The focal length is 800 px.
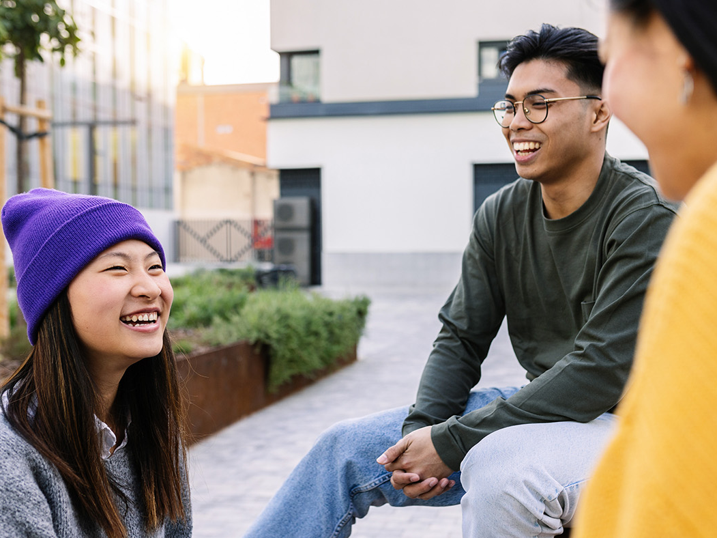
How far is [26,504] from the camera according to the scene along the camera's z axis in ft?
5.42

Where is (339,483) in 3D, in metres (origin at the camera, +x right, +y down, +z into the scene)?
(-0.05, 0.61, 2.28)

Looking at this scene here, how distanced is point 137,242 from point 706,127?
154 centimetres

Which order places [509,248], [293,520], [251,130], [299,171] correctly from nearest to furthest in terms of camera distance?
[293,520]
[509,248]
[299,171]
[251,130]

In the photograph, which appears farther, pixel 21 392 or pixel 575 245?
pixel 575 245

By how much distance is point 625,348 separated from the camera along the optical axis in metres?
2.12

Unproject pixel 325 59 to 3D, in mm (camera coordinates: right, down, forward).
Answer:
(-858, -5418, 20839)

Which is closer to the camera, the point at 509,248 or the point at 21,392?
the point at 21,392

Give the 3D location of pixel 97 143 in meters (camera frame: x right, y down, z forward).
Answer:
(-9.87, -4.76, 30.90)

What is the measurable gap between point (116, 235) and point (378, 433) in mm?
939

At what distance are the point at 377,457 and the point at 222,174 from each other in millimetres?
36740

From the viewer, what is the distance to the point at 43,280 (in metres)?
1.95

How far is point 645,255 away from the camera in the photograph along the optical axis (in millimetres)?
2161

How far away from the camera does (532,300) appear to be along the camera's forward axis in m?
2.59

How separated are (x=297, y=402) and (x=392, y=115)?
14.9 metres

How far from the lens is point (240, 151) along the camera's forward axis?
1755 inches

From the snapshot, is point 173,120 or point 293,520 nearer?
point 293,520

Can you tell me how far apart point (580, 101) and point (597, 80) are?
0.12 metres

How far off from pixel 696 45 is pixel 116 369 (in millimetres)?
1686

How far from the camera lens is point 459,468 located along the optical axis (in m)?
2.22

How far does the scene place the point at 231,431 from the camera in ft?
19.9

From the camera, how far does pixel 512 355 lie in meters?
9.49

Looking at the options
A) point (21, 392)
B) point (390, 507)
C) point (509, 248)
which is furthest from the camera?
point (390, 507)
